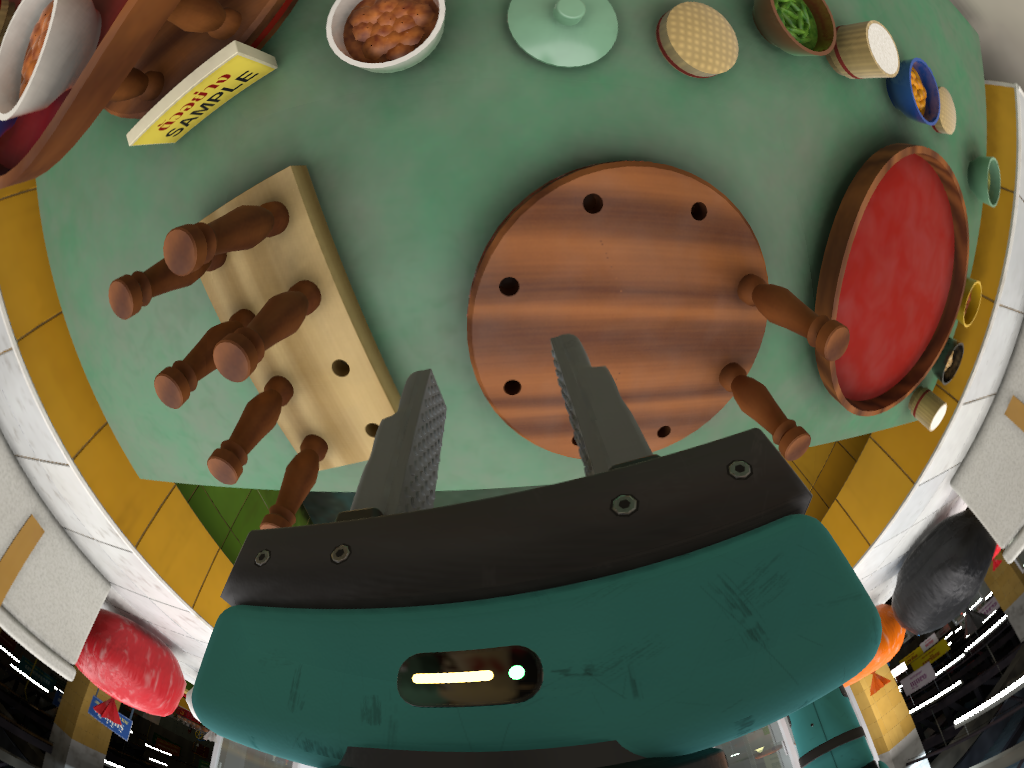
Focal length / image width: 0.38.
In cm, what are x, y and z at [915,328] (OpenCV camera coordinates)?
(55.1, -7.6, 32.2)

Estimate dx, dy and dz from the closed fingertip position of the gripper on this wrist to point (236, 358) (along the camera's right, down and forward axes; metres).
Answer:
(-0.139, -0.010, 0.017)

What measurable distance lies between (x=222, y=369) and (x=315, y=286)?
0.359ft

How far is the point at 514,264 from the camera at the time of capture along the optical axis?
0.26 metres

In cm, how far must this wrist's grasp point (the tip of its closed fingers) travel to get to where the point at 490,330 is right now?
14.1

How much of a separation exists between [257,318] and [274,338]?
0.054 feet

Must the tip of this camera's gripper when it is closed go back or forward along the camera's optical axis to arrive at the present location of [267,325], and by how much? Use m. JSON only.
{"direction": "forward", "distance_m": 0.045}

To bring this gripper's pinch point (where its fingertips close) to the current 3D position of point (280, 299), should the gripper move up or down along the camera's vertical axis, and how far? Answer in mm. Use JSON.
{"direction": "up", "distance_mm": 51}

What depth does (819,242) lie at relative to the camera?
28.8cm

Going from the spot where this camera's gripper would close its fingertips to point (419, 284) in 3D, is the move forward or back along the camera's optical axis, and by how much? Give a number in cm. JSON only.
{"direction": "forward", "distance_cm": 14.4}

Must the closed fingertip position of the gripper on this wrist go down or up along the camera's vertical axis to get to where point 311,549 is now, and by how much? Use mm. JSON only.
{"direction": "down", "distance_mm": 36}

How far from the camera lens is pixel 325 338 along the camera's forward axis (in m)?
0.28

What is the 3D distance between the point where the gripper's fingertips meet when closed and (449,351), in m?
0.18

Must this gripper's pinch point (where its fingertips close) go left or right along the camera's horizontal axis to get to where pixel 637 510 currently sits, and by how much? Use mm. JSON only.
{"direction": "right", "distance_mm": 26}

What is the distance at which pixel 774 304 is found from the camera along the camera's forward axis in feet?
0.77

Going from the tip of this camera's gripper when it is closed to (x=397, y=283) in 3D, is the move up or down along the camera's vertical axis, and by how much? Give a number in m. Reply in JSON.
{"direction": "up", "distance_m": 0.076}

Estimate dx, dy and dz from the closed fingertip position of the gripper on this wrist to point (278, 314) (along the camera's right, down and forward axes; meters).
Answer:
(-0.138, -0.039, 0.056)

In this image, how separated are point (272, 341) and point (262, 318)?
0.01 meters

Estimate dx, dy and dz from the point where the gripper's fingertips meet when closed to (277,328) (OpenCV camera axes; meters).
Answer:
(-0.136, -0.030, 0.053)

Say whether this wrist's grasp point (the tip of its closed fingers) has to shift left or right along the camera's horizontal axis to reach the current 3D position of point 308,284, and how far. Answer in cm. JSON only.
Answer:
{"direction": "left", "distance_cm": 14.3}
